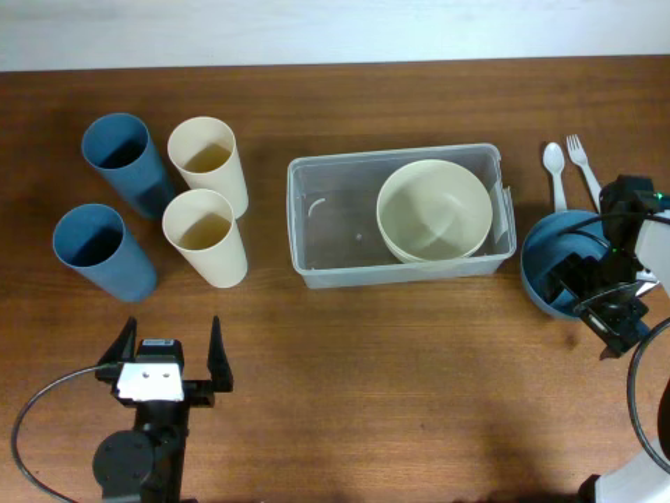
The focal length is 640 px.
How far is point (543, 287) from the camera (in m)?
0.853
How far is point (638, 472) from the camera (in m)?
0.607
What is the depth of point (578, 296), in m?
0.804
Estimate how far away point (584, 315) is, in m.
0.808
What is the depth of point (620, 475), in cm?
65.0
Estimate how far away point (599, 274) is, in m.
0.765
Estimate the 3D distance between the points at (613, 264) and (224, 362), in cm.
45.7
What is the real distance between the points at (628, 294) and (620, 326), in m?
0.053
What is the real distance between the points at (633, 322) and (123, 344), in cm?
61.2
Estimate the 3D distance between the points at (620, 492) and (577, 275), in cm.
27.7
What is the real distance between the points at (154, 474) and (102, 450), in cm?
5.3
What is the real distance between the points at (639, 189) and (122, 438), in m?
0.624
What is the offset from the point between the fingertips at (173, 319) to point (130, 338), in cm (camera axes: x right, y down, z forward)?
-4.9, 2.2, -0.8
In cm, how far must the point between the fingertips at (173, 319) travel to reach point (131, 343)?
5.5
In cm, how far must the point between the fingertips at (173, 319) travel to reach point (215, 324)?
5.5
